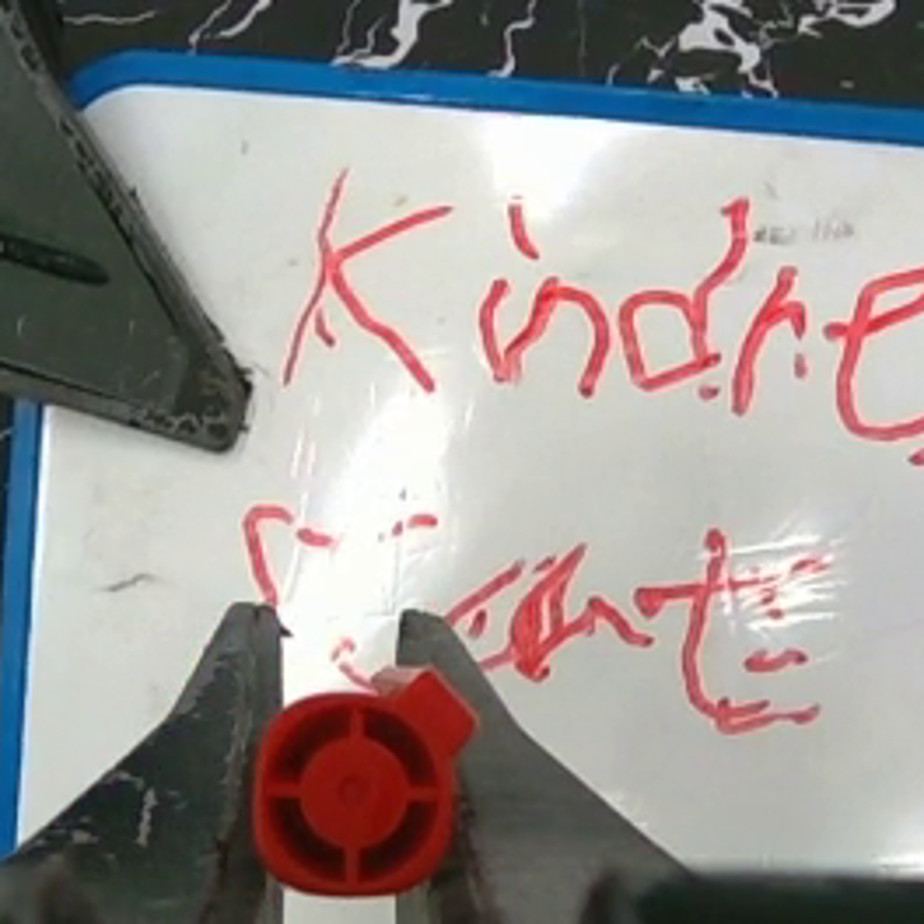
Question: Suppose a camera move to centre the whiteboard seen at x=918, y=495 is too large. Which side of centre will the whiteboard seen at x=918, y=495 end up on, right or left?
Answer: Left

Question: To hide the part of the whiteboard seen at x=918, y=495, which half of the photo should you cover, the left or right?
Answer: Right

